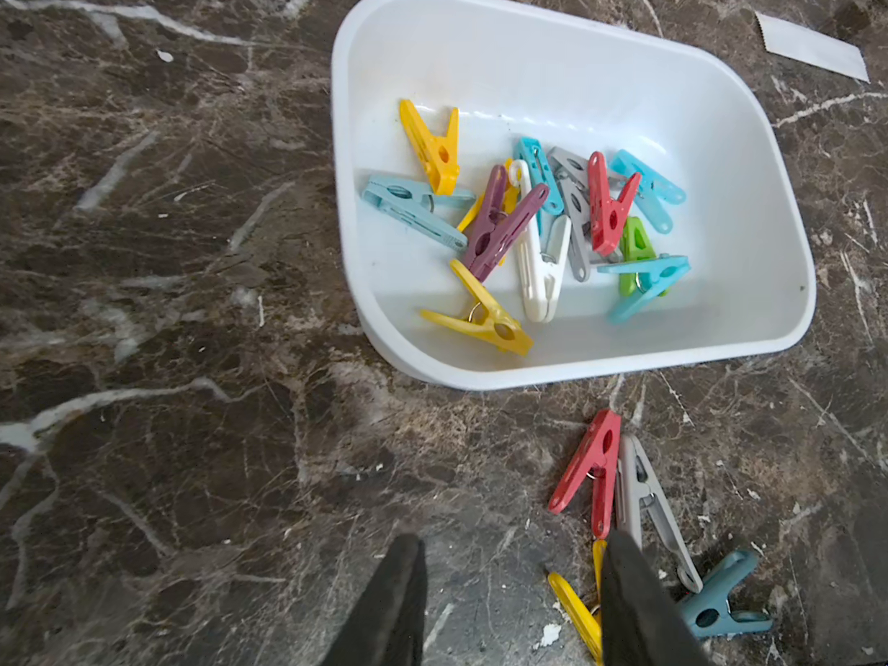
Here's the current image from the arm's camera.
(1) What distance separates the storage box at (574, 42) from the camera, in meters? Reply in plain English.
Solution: About 0.246 meters.
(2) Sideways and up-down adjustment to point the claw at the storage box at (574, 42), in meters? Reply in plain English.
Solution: I'd say 0.032 meters right and 0.081 meters up.
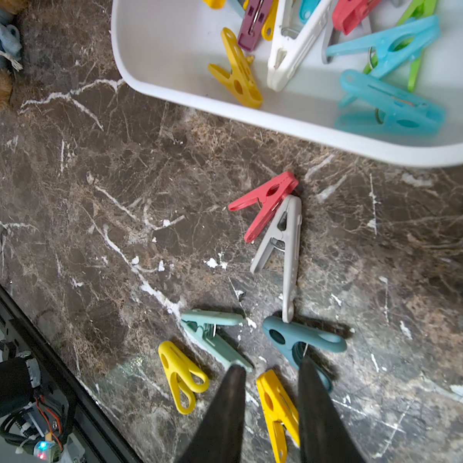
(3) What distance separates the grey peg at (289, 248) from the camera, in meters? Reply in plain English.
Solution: About 0.170 meters.
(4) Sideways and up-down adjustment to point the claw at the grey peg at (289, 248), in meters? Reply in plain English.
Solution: I'd say 0.012 meters right and 0.002 meters up.
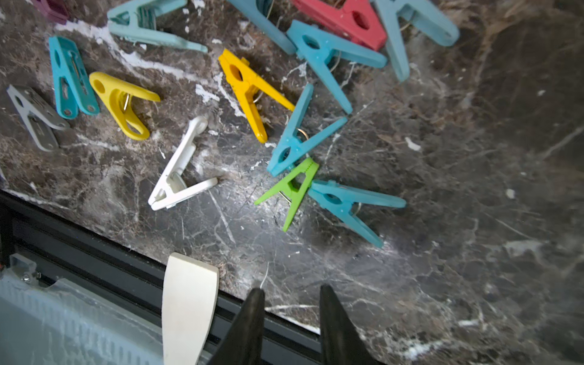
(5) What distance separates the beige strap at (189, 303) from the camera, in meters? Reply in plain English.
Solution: About 0.175 meters.
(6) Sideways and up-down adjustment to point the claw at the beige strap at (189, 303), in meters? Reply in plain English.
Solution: I'd say 0.088 meters left and 0.078 meters down.
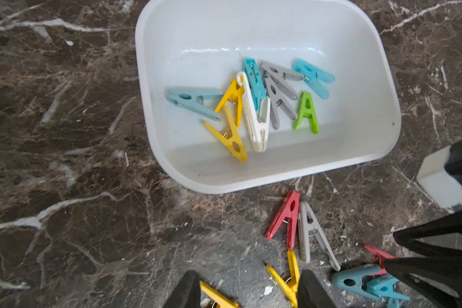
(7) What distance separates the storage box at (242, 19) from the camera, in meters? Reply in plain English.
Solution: About 0.225 meters.
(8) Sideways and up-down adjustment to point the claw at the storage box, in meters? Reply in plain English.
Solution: I'd say 0.005 meters left and 0.101 meters up.
